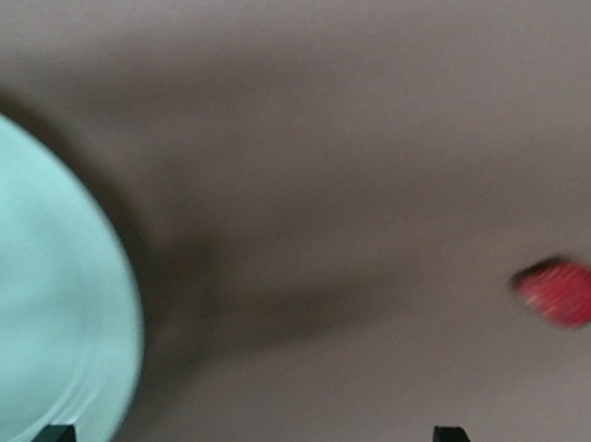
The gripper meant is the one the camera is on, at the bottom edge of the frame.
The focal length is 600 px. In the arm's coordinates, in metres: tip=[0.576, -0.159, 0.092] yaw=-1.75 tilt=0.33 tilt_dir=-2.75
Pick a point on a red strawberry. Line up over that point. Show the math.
Red strawberry: pixel (563, 289)
Going straight down, the gripper lands at: (226, 277)
Gap right in the image ≈ 0.152 m
Gap up in the image ≈ -0.017 m
Image right, in the arm's axes = (cos(yaw), sin(yaw)) = (cos(-1.75), sin(-1.75)) = (-0.178, -0.984)
Image up, in the arm's axes = (-sin(yaw), cos(yaw)) = (0.984, -0.178)
Move = gap right * image right + gap up * image up = 0.152 * (-0.178, -0.984) + (-0.017) * (0.984, -0.178) = (-0.044, -0.147) m
New position = tip + move = (0.576, -0.159) + (-0.044, -0.147) = (0.532, -0.306) m
Distance to move = sqrt((-0.044)^2 + (-0.147)^2) = 0.153 m
Lined up to begin with (within 0.02 m)? 0.153 >= 0.02, so no
